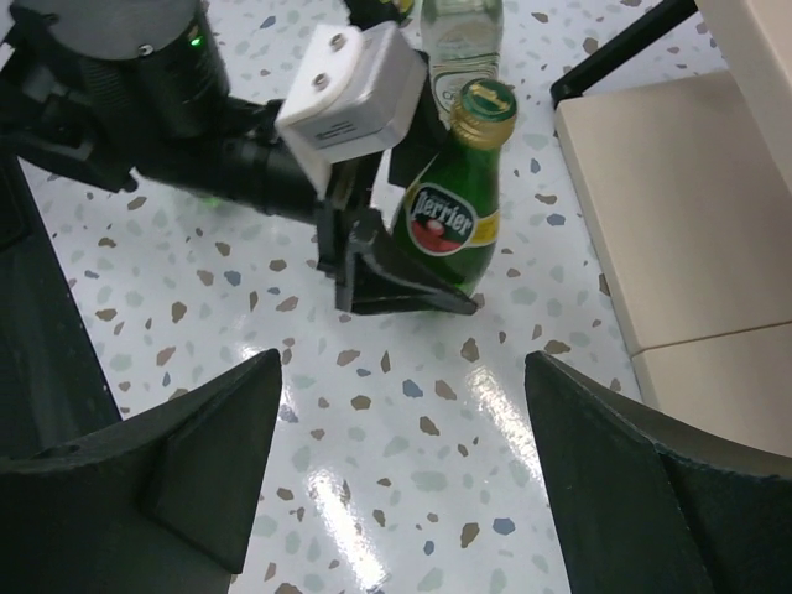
The real width of the gold cap is roughly 0.027 m.
The estimated depth of the gold cap from the camera is 0.205 m.
In the depth comparison of the green bottle at column 447, row 222 and the black shelf leg, the closer one is the green bottle.
